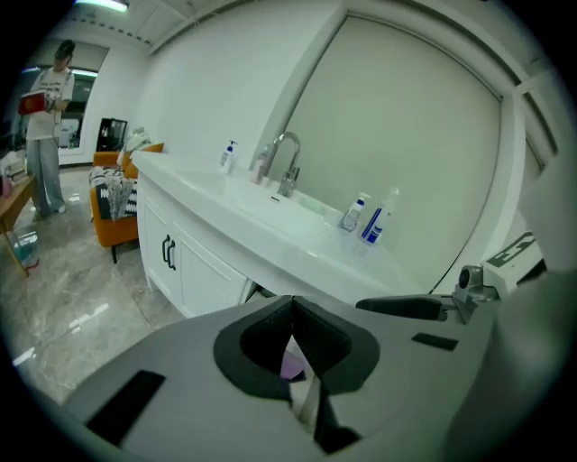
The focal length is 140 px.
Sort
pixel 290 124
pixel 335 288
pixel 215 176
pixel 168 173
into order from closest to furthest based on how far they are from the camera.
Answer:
pixel 335 288
pixel 168 173
pixel 215 176
pixel 290 124

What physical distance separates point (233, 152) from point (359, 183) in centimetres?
71.5

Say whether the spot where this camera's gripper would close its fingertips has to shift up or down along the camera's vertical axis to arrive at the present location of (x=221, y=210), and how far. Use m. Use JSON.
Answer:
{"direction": "up", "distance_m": 0.084}

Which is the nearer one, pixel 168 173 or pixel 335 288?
pixel 335 288

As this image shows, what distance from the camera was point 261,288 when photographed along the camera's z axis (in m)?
0.357

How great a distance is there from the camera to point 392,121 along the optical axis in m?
0.561

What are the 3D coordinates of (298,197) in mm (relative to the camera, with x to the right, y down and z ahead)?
(40, -151, 629)

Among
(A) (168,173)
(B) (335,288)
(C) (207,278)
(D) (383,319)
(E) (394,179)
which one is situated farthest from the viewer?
(E) (394,179)

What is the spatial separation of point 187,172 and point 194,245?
11.80 inches

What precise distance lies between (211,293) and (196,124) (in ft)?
3.784

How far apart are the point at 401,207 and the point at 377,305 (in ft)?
2.661

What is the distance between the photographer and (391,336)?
0.041 meters

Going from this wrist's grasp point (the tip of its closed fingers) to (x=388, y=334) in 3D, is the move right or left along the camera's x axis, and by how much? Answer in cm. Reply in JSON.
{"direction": "right", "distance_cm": 3.5}

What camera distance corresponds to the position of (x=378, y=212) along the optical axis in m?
0.468

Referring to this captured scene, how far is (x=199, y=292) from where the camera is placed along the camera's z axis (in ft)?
1.207

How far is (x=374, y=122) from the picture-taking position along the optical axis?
59.9 centimetres

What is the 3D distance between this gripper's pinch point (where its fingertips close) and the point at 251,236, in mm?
123

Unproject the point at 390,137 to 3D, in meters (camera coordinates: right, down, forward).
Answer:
(0.581, -0.531, 0.595)

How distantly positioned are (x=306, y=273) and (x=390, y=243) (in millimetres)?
815

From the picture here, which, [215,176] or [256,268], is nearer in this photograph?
[256,268]

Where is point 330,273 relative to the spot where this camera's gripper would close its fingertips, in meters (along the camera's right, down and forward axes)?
(0.048, 0.009, 0.071)

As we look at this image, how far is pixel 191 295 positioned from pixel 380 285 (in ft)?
1.814

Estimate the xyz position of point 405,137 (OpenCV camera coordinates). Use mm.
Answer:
(672, -537, 565)

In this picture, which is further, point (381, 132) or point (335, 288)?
point (381, 132)

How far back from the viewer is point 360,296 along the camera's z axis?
17.5cm

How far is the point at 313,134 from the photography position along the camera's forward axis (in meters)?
0.727

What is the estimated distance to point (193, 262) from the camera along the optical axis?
0.334 metres
